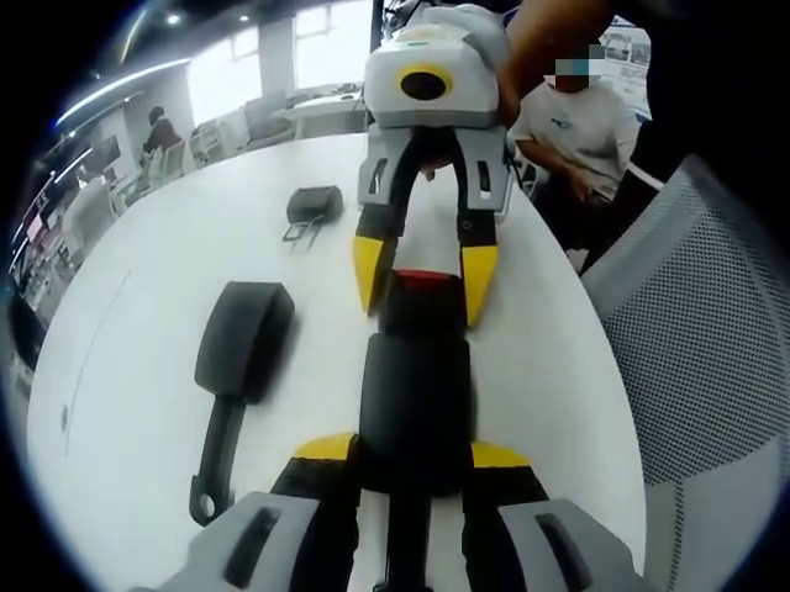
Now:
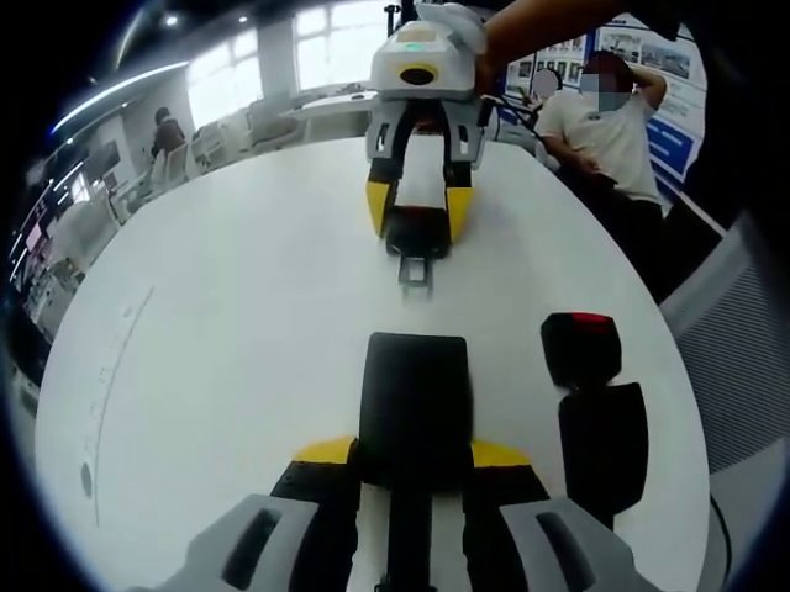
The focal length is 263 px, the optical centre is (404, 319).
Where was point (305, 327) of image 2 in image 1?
[216, 278]
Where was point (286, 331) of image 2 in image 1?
[205, 281]
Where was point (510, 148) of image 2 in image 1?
hidden
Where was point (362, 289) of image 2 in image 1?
[261, 250]
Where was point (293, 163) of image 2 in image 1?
[258, 159]
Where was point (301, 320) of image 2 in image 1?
[216, 273]
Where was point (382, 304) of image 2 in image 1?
[269, 259]
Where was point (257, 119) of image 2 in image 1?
[254, 117]
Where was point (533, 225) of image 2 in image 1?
[440, 195]
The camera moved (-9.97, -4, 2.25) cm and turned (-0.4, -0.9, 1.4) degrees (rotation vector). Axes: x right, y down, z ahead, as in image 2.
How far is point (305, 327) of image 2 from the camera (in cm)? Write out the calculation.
Same point in image 1: (216, 278)
Lens distortion: too large to triangulate
Depth ≈ 17.0 cm
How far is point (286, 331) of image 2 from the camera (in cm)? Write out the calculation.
Same point in image 1: (205, 281)
Lens distortion: too large to triangulate
Depth ≈ 16.8 cm
